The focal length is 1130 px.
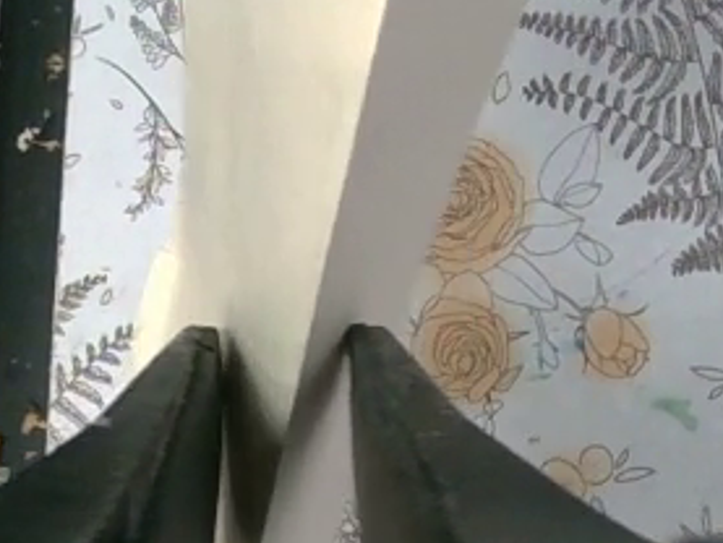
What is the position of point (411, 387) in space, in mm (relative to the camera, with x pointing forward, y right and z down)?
(119, 5, 12)

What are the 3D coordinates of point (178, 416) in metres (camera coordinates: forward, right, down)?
(0.111, -0.018, 0.014)

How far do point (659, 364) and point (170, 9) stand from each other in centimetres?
17.3

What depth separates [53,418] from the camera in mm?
314

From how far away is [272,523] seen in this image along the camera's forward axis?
0.15 meters

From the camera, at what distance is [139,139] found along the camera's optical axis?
1.076 feet

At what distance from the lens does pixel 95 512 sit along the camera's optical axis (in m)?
0.09

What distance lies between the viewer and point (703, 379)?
30.0cm

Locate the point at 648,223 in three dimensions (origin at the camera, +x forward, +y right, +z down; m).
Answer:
(0.309, 0.077, -0.013)

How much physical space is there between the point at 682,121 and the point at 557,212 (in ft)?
0.14

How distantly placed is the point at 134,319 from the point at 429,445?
0.733 ft

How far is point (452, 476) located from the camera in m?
0.09

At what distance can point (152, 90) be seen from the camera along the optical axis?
33.0 centimetres

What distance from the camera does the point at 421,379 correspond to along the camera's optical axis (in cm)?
12.3

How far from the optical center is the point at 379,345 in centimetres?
13.5
